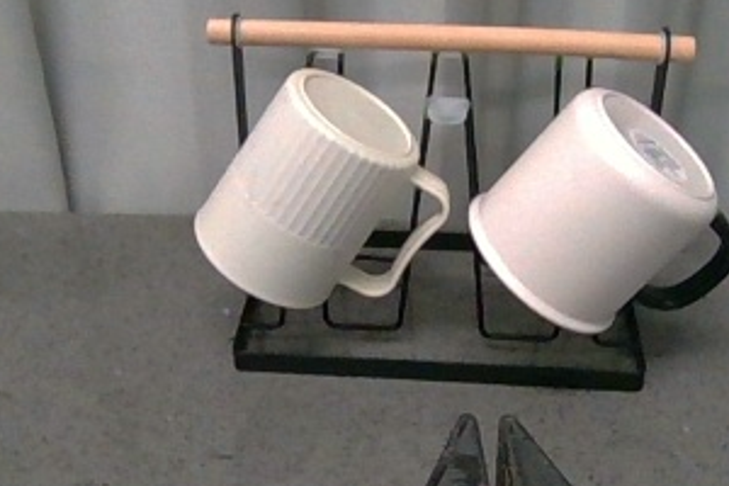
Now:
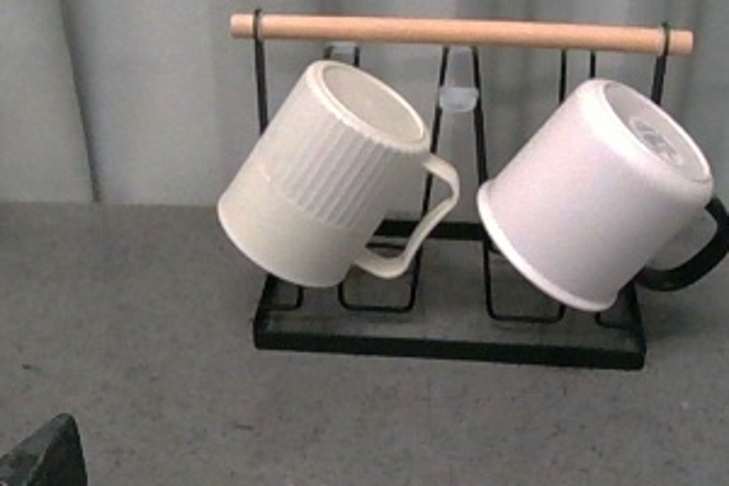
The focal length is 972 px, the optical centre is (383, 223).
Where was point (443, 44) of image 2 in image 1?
[432, 51]
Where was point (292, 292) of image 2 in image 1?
[274, 312]
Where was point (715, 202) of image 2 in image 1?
[720, 219]
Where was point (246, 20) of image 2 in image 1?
[223, 26]
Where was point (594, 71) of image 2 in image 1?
[590, 76]
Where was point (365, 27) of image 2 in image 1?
[350, 34]
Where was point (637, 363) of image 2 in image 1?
[637, 384]
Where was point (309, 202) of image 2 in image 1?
[291, 221]
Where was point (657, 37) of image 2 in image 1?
[657, 44]
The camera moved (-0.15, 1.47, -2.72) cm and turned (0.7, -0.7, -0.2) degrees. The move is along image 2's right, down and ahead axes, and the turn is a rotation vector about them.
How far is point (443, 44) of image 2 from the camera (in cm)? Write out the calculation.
In image 1: (432, 51)
Lens distortion: small
With the camera's turn undone = (432, 51) rotated by (-0.7, 0.7, 0.2) degrees = (444, 63)
Shift in y = 63 − 44 = 19 px
Pixels from centre = 63 − 223 = -160 px
Depth = (focal length × move down − pixels from centre × move ahead) / shift = (972 × 1.47 − (-160) × (-2.72)) / 19 = (1428.84 − 435.2) / 19 = 993.64 / 19 = 52.3 cm
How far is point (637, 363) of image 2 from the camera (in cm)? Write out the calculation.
In image 1: (637, 384)
Lens distortion: small
With the camera's turn undone = (637, 384) rotated by (-0.7, 0.7, 0.2) degrees = (650, 398)
Shift in y = 398 − 363 = 35 px
Pixels from centre = 398 − 223 = 175 px
Depth = (focal length × move down − pixels from centre × move ahead) / shift = (972 × 1.47 − 175 × (-2.72)) / 35 = (1428.84 − (-476)) / 35 = 1904.84 / 35 = 54.4 cm
